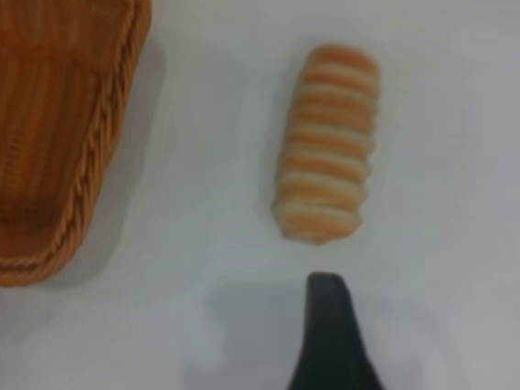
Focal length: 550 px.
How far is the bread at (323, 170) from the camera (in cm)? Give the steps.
Actual span ≈ 14.0 cm
Edge pixels: (313, 241), (342, 46)
Span in pixels = sqrt((342 - 313)^2 + (241 - 46)^2) = 197 px
Depth = focal length * actual span / span in pixels = 550 * 14.0 / 197 = 39.1 cm
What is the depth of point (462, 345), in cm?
38.3
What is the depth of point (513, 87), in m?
0.44
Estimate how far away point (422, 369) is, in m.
0.38
